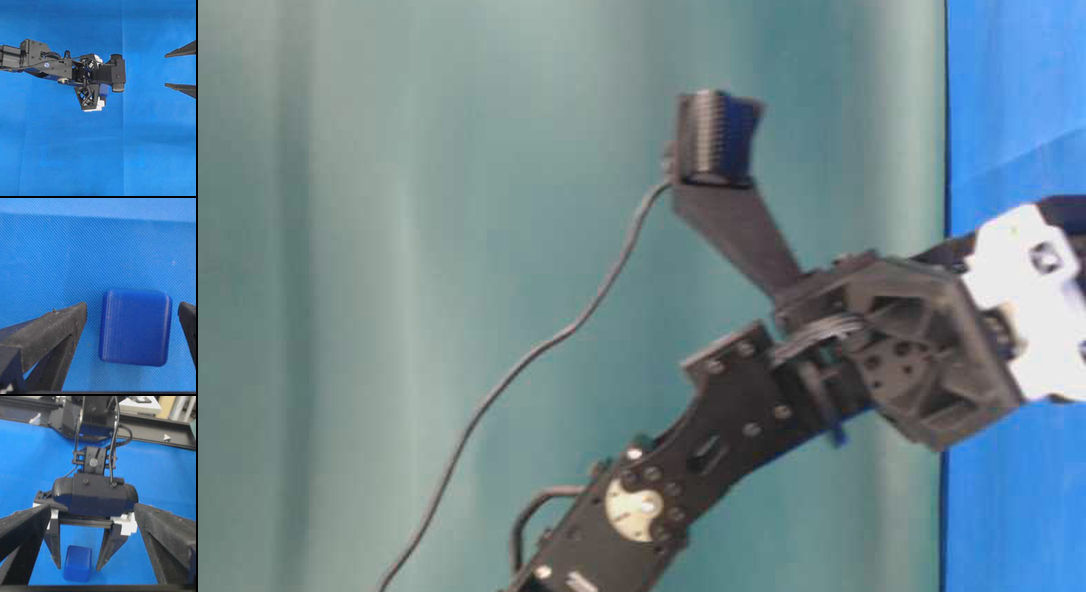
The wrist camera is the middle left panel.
The real width of the blue block @ (135, 325) is roughly 35 mm.
The range from the camera to the blue block @ (135, 325) is 136 mm.
